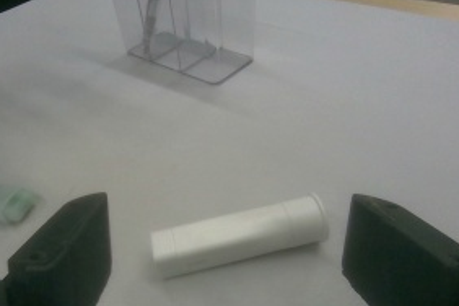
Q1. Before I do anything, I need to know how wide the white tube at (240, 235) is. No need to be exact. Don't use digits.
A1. Twenty-four millimetres.

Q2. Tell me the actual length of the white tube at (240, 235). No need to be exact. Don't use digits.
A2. Eighty-eight millimetres.

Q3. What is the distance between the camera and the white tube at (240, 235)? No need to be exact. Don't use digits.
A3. One hundred seventy-seven millimetres.

